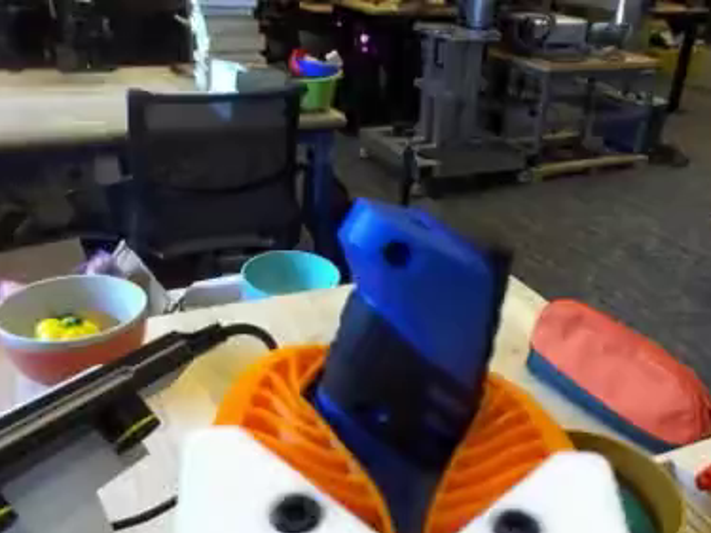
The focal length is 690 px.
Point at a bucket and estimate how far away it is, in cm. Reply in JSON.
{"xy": [279, 274], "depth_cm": 113.9}
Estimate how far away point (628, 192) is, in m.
4.40
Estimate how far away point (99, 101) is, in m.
2.04
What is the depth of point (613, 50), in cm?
440.0
